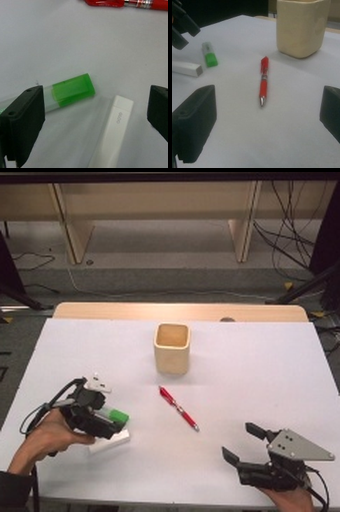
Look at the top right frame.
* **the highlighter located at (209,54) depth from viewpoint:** 14 inches.
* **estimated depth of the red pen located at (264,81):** 10 inches.
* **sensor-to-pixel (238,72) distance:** 12 inches.
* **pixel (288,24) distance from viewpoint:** 12 inches.
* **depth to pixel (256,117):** 8 inches.
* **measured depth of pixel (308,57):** 13 inches.
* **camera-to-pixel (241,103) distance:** 9 inches.
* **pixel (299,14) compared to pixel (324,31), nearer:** Pixel (299,14).
